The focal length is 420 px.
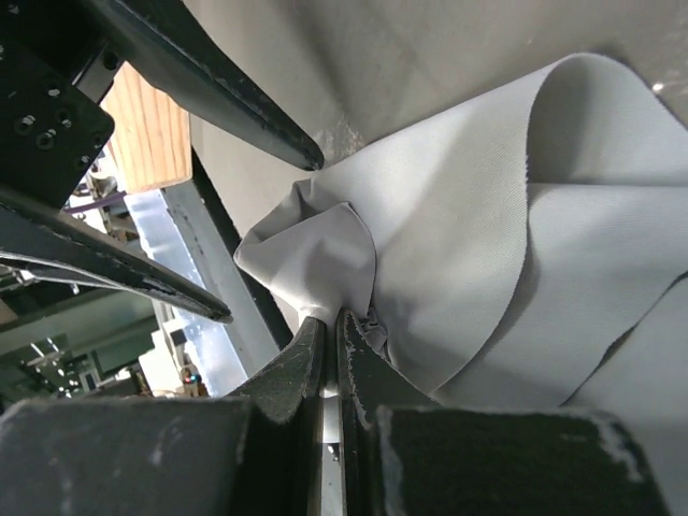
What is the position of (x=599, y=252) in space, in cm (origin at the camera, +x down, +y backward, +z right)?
(-0.2, -7.4, 4.6)

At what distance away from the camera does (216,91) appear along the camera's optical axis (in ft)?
0.366

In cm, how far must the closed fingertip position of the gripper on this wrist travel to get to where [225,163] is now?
14.2

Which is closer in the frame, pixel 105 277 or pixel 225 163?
pixel 105 277

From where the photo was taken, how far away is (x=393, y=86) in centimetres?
10.6

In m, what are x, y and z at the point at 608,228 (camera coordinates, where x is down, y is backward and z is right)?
(-0.006, -0.071, 0.045)

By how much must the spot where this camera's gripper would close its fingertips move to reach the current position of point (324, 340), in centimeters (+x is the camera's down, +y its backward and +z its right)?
(0.2, 3.2, -0.2)

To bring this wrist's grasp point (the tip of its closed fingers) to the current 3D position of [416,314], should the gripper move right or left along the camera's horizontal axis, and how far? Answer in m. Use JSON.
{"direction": "right", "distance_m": 0.025}

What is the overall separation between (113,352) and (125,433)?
156.59 inches

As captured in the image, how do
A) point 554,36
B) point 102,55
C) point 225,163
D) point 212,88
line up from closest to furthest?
1. point 554,36
2. point 212,88
3. point 102,55
4. point 225,163

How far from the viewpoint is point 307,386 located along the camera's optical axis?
0.272ft

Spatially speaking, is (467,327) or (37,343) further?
(37,343)

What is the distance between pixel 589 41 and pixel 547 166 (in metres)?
0.021

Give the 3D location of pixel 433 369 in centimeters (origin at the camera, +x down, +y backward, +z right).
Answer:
(3.1, -12.1, 2.6)

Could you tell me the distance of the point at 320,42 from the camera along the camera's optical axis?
0.125 meters

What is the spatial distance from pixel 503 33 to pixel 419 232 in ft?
0.163

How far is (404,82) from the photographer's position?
10.2 centimetres

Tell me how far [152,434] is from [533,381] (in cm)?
8.8

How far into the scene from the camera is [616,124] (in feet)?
0.216

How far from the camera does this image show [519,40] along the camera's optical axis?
0.074m

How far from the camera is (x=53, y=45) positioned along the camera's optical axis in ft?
0.435

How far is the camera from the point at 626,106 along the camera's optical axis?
64 mm

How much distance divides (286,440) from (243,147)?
0.192 metres

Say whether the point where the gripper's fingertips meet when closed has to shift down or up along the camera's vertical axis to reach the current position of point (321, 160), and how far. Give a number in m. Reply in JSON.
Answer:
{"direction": "up", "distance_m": 0.051}

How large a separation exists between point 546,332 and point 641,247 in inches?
1.06

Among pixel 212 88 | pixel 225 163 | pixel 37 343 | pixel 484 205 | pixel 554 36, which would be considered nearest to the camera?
pixel 554 36

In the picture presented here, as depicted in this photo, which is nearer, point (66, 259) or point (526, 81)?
point (526, 81)
